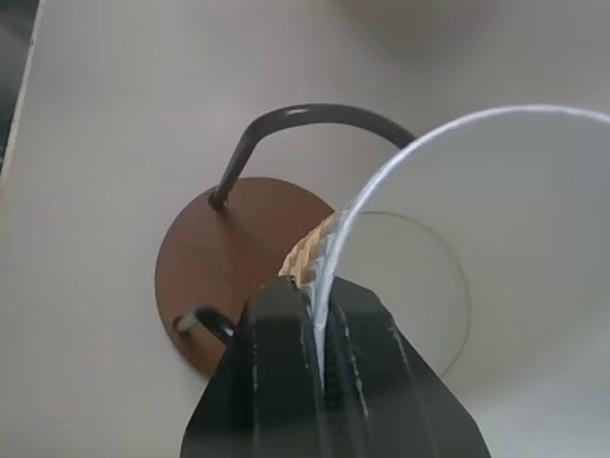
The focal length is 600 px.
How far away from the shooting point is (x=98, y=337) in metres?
0.269

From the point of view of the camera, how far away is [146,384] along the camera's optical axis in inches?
10.63

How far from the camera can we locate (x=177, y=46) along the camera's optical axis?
0.987 ft

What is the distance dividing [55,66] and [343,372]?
266mm

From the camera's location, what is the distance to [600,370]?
4.70 inches

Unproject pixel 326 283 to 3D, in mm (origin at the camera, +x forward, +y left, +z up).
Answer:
(80, -3, -7)

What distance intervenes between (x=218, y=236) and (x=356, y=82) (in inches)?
4.42

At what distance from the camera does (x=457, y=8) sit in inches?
13.66

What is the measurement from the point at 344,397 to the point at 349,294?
0.053 ft

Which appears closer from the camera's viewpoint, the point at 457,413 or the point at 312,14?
the point at 457,413

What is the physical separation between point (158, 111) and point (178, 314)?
0.100 m

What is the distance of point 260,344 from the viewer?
2.76 inches

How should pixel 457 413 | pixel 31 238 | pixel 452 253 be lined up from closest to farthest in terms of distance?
pixel 457 413
pixel 452 253
pixel 31 238

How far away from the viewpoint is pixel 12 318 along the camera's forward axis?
0.859 ft

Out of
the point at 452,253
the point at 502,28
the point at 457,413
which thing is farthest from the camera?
the point at 502,28

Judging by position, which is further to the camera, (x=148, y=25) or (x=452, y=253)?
(x=148, y=25)

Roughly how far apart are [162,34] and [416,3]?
142 millimetres

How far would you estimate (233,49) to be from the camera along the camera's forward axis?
1.010 feet

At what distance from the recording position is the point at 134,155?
285 millimetres

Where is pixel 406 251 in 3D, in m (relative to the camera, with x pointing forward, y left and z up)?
(0.153, -0.025, -0.006)

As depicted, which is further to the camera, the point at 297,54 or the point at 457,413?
the point at 297,54

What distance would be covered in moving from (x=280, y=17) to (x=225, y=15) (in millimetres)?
29

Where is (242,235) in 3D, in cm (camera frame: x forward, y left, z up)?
(28.6, 3.0, -0.3)
